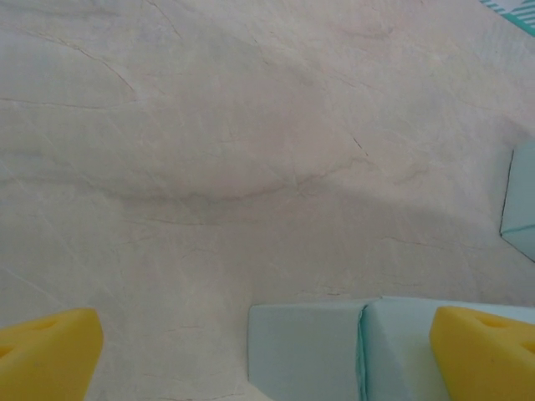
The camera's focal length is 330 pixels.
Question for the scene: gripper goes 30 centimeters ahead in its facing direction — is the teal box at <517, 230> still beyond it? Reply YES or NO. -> NO.
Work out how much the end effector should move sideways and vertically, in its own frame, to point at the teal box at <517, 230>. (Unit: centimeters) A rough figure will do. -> 21 centimeters to the right; 7 centimeters down.
